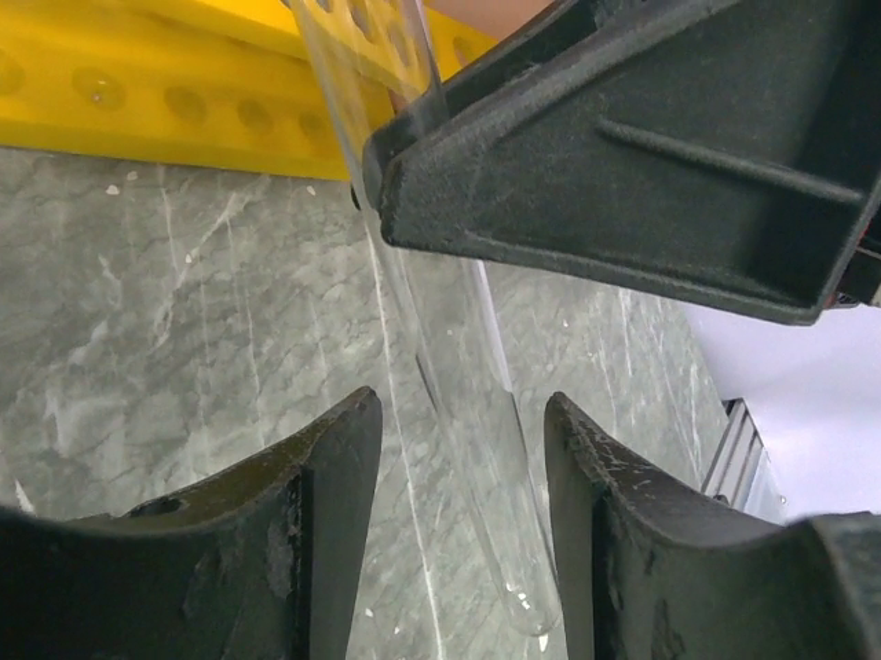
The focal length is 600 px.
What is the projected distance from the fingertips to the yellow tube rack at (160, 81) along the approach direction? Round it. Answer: 14 cm
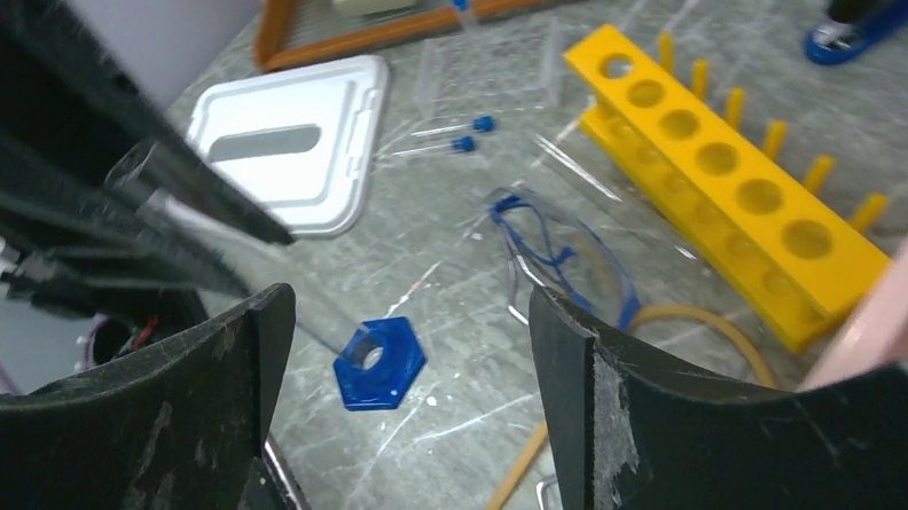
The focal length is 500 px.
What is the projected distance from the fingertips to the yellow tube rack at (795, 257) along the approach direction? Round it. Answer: 7 cm
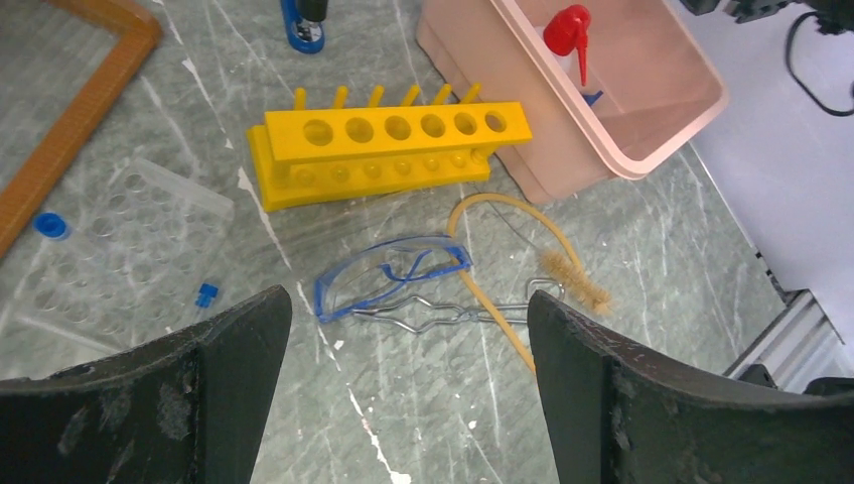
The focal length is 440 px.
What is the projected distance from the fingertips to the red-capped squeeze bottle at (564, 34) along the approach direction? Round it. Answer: 31 cm
